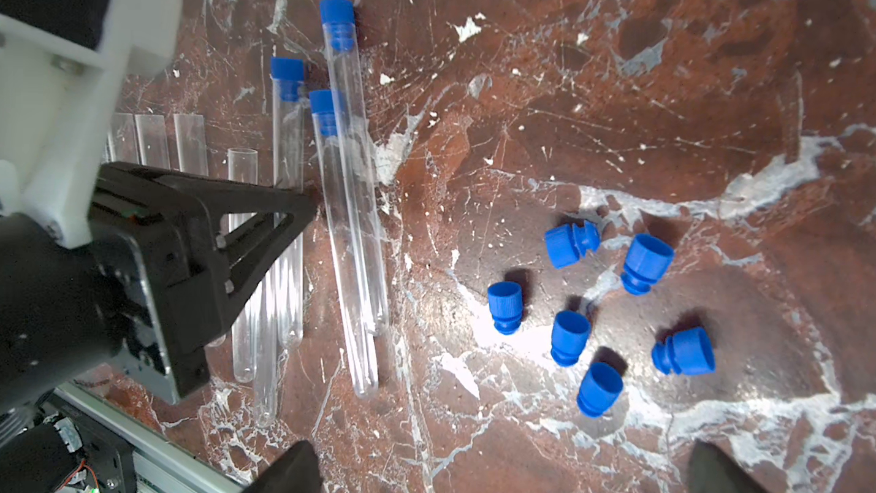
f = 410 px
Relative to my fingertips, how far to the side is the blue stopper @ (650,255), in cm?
5.5 cm right
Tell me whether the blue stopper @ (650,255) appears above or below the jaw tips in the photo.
above
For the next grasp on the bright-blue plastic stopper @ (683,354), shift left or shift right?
right
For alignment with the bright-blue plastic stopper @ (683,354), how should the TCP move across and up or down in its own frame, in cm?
6.8 cm right / 2.3 cm down
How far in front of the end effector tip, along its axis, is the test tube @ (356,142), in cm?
15.0 cm
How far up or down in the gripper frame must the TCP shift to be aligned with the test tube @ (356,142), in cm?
2.6 cm up
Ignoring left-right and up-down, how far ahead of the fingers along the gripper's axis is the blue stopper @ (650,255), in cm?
7.1 cm
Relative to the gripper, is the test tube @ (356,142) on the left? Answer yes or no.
yes
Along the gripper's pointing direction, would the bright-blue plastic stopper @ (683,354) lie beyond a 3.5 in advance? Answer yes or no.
no
